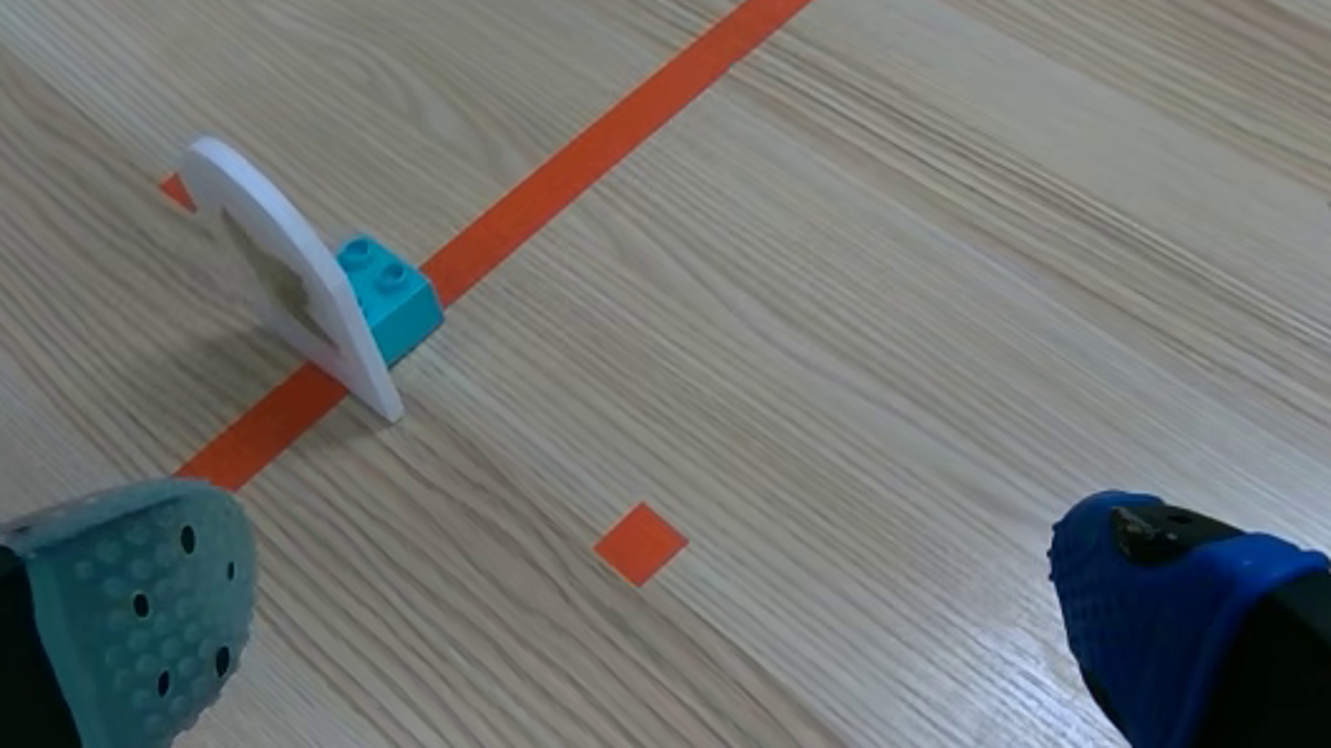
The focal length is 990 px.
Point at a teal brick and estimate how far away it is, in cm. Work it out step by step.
Pixel: (391, 295)
Endpoints: (368, 236), (417, 344)
Apparent span = sqrt((417 - 368)^2 + (344 - 236)^2) = 119 px
Real span: about 3.6 cm
Depth = focal length * real span / apparent span = 990 * 3.6 / 119 = 29.9 cm
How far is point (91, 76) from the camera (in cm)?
37.1
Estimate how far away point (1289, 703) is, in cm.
7.8
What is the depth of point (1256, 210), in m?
0.330
